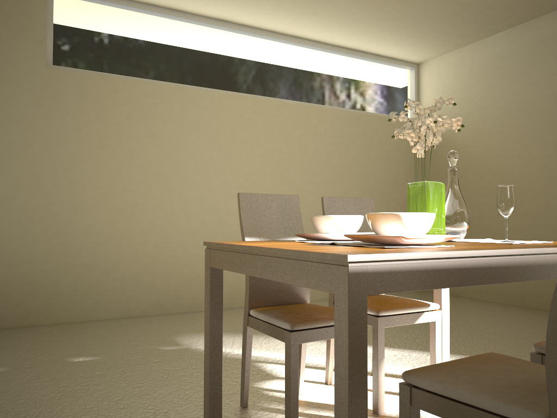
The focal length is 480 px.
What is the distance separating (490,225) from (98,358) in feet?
14.1

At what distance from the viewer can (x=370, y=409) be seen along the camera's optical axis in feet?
7.42

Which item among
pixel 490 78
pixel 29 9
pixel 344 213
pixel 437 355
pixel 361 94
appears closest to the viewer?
pixel 437 355

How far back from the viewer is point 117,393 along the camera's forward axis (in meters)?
2.46

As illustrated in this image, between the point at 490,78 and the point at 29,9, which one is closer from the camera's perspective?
the point at 29,9

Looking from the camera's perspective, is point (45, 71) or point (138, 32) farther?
point (138, 32)

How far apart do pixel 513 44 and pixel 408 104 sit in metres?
4.00

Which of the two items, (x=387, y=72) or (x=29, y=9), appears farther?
(x=387, y=72)

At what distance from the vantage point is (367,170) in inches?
229

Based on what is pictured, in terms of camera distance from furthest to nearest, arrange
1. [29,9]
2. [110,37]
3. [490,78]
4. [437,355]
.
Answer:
[490,78] → [110,37] → [29,9] → [437,355]

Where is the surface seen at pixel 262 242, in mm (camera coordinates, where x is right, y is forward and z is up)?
(-65, 1960, -136)

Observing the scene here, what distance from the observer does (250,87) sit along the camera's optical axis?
5219 mm

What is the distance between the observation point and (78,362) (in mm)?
3002

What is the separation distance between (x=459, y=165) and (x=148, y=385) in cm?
455

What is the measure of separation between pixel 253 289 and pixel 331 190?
3443 millimetres

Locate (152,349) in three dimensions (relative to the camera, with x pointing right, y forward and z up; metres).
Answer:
(-0.87, 3.33, -0.97)

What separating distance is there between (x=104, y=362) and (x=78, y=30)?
3.01 metres

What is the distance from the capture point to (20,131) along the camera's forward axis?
4.03 meters

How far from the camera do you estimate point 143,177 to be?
14.8 feet

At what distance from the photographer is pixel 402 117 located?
81.2 inches

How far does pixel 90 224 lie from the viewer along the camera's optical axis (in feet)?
14.0

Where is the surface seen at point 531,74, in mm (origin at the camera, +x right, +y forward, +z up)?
(2628, 5016, 1394)

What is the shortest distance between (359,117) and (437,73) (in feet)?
4.15
